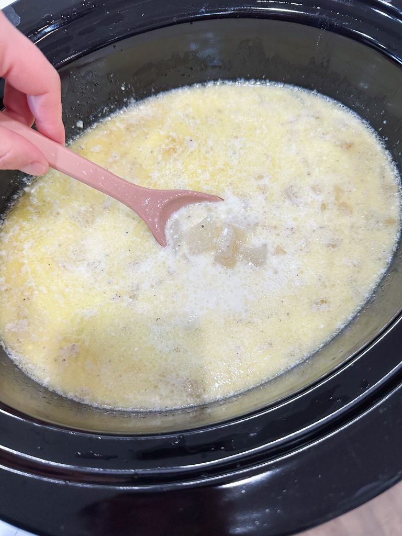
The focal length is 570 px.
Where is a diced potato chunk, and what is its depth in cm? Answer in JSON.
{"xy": [229, 245], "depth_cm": 34.0}
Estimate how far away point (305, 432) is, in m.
0.263
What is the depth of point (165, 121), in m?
0.382
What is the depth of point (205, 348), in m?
0.321
